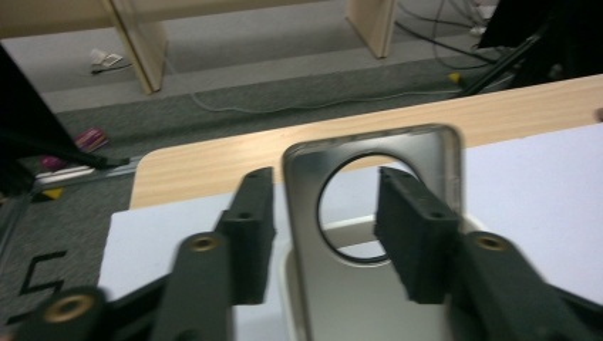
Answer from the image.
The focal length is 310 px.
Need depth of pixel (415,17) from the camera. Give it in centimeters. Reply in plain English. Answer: The estimated depth of pixel (415,17) from the camera is 193 centimeters.
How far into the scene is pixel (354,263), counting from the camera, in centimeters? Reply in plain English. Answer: The range from the camera to pixel (354,263) is 15 centimeters.
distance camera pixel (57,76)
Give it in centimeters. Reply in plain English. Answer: The range from the camera to pixel (57,76) is 163 centimeters.
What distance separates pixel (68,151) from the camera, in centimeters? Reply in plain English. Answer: Measured from the camera, pixel (68,151) is 107 centimeters away.
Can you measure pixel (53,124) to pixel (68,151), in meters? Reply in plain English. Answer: Taking depth into account, pixel (53,124) and pixel (68,151) are 0.10 meters apart.
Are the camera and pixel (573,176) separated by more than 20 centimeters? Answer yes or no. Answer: Yes.
